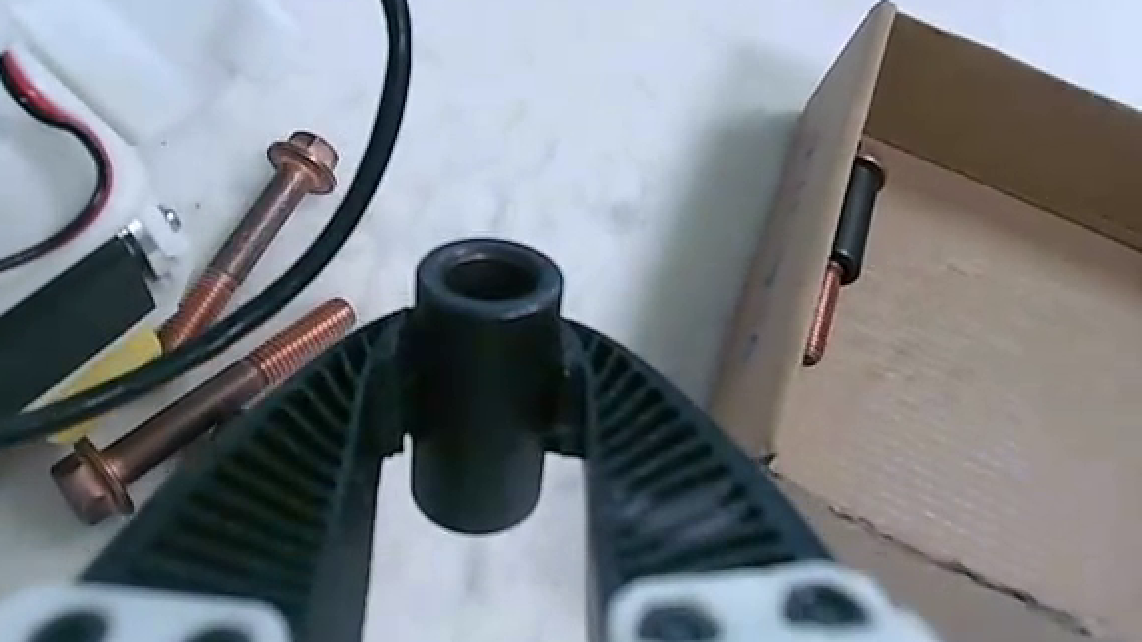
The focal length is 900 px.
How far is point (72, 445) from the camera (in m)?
0.202
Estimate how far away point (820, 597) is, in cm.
7.7
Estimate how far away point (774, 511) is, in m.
0.090
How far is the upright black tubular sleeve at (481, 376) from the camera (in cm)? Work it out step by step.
Real size ≈ 4.2 cm
Edges: (481, 240), (481, 533)
Apparent size = 533 - 240 = 293 px
Depth = focal length × real size / apparent size = 900 × 4.2 / 293 = 12.9 cm
